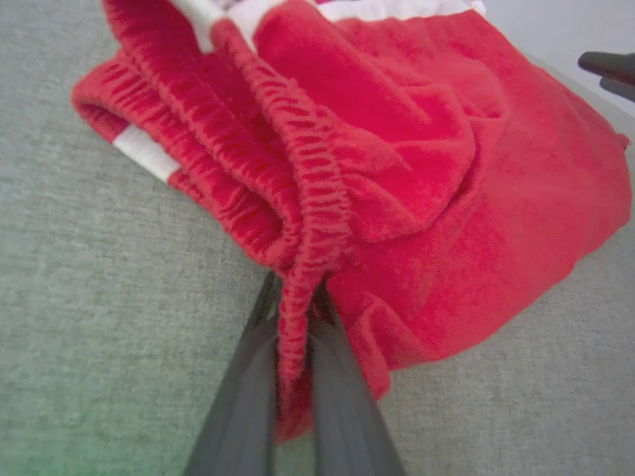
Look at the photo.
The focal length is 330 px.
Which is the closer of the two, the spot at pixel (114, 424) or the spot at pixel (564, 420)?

The spot at pixel (114, 424).

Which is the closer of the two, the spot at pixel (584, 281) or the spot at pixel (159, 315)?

The spot at pixel (159, 315).

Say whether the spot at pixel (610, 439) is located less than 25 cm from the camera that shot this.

Yes.

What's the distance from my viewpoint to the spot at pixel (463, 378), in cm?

11 cm.

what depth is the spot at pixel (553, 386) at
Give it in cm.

13 cm.

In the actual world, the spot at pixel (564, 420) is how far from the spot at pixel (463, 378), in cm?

5 cm.

